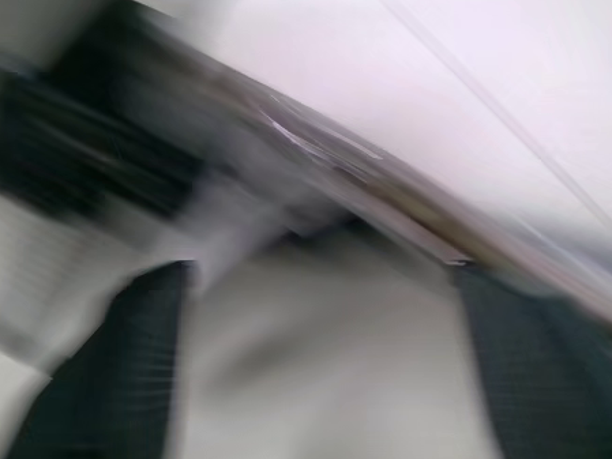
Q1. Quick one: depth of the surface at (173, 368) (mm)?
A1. Around 84 mm.

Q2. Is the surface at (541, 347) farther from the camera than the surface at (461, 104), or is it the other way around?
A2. The surface at (461, 104).

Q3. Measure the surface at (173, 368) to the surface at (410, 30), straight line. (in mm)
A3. Around 280 mm.

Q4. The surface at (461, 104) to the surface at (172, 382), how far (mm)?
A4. Around 251 mm.

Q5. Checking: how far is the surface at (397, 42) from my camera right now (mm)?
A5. Around 304 mm.

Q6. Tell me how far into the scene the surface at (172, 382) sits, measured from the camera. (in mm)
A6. Around 83 mm.

